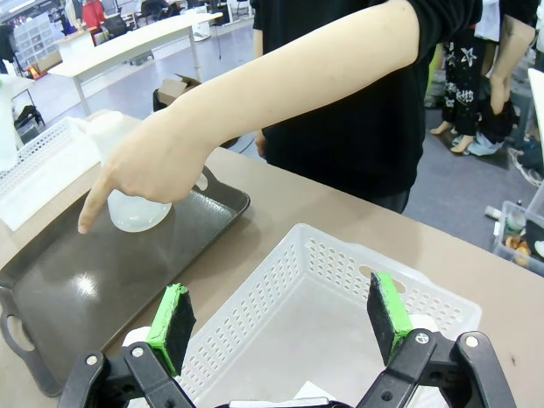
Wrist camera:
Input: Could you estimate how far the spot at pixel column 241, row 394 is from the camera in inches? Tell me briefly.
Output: I'd say 11.0 in.
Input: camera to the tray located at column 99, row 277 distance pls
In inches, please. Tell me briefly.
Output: About 15.8 in.
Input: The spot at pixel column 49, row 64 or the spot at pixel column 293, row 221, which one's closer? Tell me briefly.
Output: That would be the spot at pixel column 293, row 221.
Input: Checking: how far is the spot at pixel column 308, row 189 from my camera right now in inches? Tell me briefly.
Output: 19.3 in from the camera.
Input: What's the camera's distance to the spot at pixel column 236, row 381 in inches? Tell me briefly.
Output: Depth: 11.4 in.
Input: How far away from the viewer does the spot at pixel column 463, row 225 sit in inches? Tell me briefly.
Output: It's 57.5 in away.
